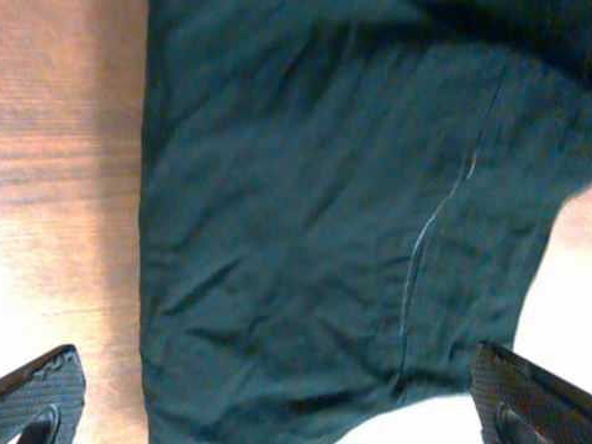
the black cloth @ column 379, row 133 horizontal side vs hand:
Right.
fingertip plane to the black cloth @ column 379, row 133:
151 millimeters.
